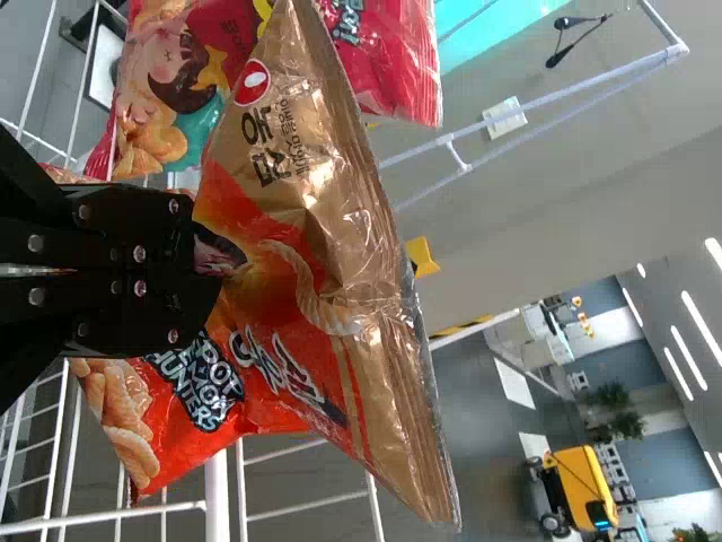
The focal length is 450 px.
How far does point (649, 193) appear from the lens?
1251mm

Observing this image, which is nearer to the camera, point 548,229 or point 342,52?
point 342,52

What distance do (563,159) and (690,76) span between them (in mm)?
372

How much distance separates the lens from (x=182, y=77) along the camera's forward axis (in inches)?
10.17

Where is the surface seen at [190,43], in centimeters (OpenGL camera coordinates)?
(-9.8, 12.6, -24.6)

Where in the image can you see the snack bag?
(299,226)

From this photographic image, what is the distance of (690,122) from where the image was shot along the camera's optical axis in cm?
113.9

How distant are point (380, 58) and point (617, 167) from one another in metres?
1.19

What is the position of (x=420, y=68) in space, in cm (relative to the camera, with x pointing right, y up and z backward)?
(2.8, 10.4, -23.0)

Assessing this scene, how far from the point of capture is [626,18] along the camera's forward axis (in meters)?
1.33

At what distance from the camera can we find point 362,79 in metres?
0.22

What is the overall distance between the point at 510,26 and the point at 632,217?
79.3cm

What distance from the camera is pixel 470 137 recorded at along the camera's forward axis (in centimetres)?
147.3

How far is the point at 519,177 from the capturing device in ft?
4.38

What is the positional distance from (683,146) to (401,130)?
2.886ft

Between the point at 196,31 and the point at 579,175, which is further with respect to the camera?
the point at 579,175

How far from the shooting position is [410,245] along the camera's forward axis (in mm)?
1456
